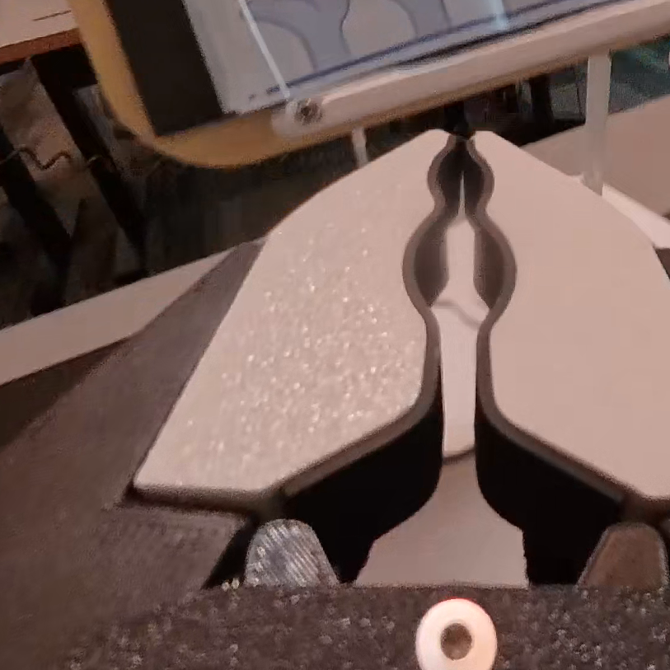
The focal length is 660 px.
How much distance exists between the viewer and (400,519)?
0.081m

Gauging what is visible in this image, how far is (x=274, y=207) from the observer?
77.72 inches

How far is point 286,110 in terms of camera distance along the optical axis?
11.01 inches

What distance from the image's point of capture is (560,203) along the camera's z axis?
9.8 centimetres

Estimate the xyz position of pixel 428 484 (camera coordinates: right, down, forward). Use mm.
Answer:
(11, 16, 81)

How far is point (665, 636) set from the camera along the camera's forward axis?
0.052m

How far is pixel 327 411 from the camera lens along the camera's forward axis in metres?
0.076

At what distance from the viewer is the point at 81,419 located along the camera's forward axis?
3.12 inches

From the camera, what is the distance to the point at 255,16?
0.890ft

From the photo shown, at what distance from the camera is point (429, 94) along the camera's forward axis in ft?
0.932
